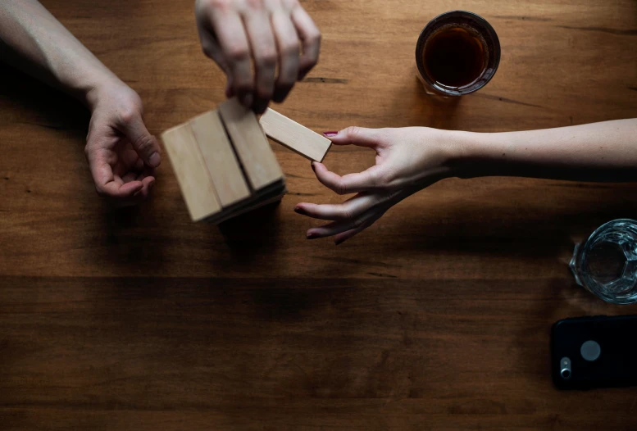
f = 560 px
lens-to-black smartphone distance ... 57.0 centimeters
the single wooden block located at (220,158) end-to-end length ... 6.8 centimeters
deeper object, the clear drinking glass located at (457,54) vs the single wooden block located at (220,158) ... the clear drinking glass
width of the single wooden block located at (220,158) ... 2.2 centimeters
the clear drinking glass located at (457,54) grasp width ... 8.1 centimeters
